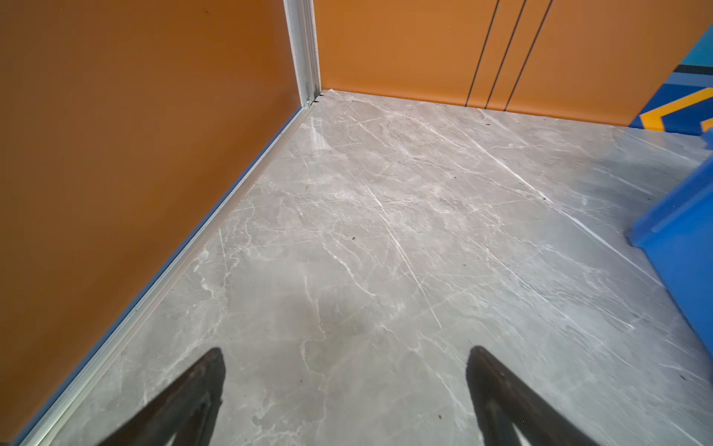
Question: Which is the more distant of pixel (82, 305) and pixel (576, 21)?
Answer: I think pixel (576, 21).

Question: Compute the depth of pixel (347, 348) in camera coordinates.
Answer: 0.220 meters or so.

Question: How far apart are pixel (408, 338) and pixel (576, 21) in real space, point to point?
Answer: Roughly 0.513 meters.

Question: What's the distance from my viewpoint to pixel (408, 338)?
Answer: Estimated at 0.224 meters.

Question: For this image, is the camera closer to pixel (68, 203) or not, when compared with pixel (548, 182)?
Answer: yep

Question: How much distance separates the camera from pixel (573, 143)?
Answer: It's roughly 0.388 meters from the lens.

Question: How long would a straight line from pixel (82, 305) to pixel (573, 143) be?
Answer: Roughly 0.646 meters.

